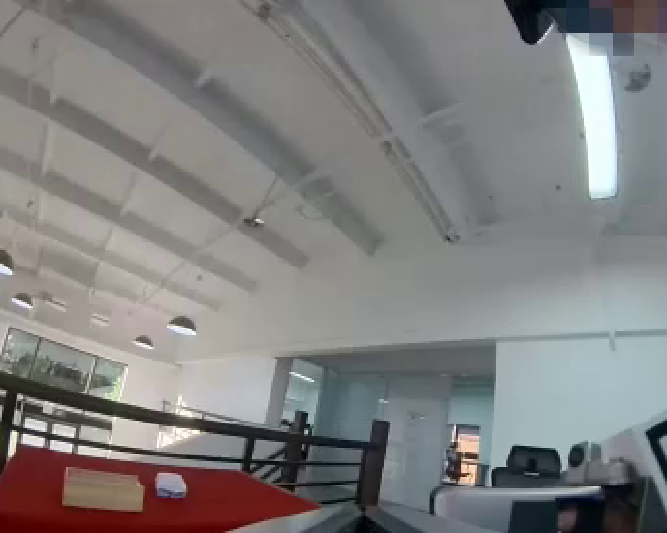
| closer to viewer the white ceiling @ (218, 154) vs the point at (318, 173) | The point at (318, 173) |
